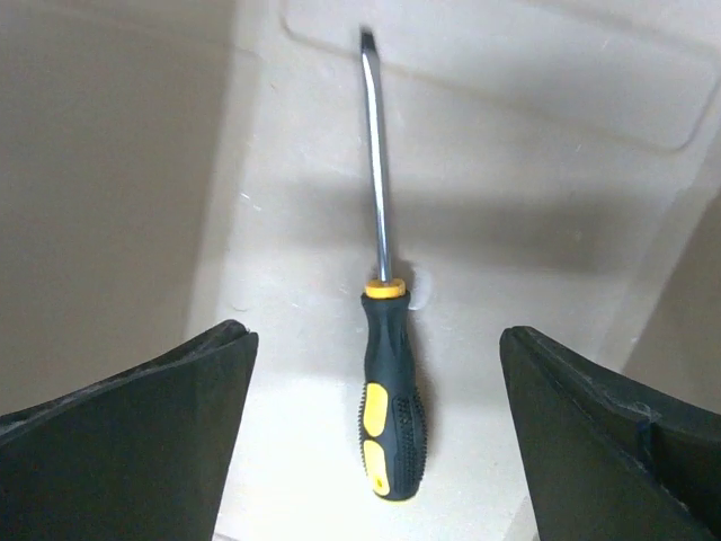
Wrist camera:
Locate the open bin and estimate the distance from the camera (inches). 58,169, 9 inches
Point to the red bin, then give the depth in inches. No red bin in this image
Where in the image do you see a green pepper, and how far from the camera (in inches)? No green pepper in this image
